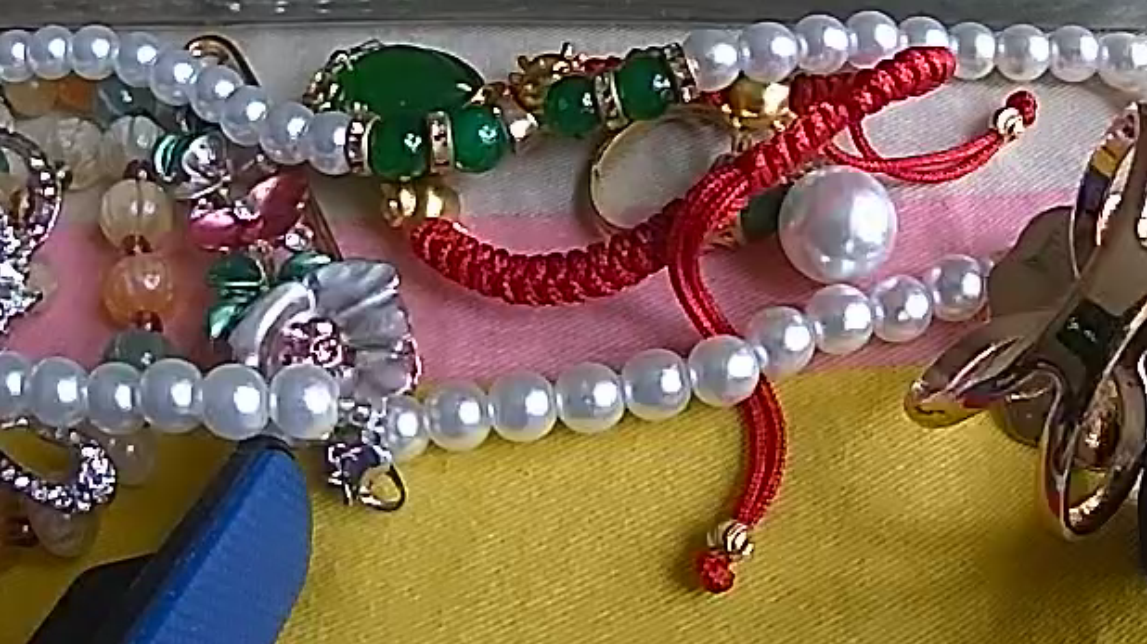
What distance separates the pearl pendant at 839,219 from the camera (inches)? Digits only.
5.0
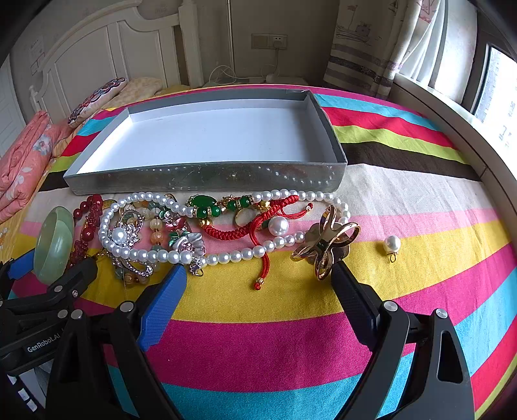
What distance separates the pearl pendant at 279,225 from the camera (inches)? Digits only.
5.0
